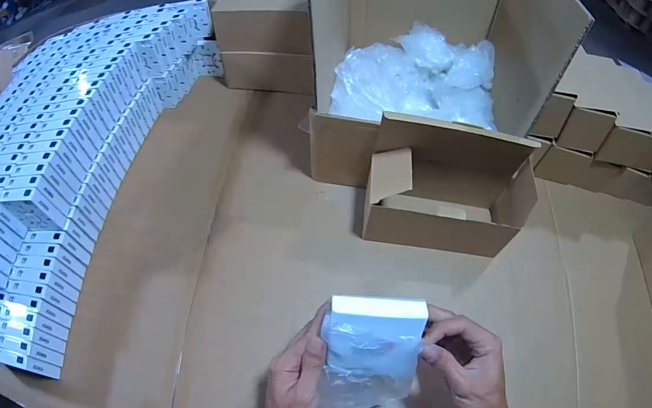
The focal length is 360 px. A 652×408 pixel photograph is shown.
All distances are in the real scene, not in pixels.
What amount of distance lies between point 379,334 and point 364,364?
0.145 feet

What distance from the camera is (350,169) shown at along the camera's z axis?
0.518m

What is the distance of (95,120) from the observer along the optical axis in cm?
49.3

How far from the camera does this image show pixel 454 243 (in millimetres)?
465

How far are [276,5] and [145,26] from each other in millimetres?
263

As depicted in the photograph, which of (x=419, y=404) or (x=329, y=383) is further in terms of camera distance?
(x=419, y=404)

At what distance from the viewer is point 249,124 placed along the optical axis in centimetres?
66.7

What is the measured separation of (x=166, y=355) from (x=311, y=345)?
0.253 meters

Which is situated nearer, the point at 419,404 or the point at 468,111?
the point at 419,404

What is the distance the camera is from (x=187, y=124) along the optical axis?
2.197 ft

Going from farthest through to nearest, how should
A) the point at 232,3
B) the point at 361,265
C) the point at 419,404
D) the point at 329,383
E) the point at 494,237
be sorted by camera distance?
the point at 232,3 → the point at 361,265 → the point at 494,237 → the point at 419,404 → the point at 329,383

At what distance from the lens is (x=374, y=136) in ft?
1.536

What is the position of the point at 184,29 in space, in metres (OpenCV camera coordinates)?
(-0.276, -0.356, 0.615)

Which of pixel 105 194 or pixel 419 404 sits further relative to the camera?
pixel 105 194

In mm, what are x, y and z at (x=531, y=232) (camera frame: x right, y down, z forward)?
(358, 38, 552)

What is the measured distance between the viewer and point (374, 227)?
0.498 m

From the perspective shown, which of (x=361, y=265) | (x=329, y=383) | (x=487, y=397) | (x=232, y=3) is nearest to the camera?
(x=487, y=397)

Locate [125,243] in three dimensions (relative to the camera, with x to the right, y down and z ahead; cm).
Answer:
(-32.9, 5.4, 52.2)

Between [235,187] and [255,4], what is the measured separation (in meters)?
0.332

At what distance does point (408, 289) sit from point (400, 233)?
0.082m

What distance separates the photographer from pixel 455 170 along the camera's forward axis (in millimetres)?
582

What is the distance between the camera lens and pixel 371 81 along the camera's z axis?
0.546 m

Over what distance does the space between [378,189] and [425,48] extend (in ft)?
1.026
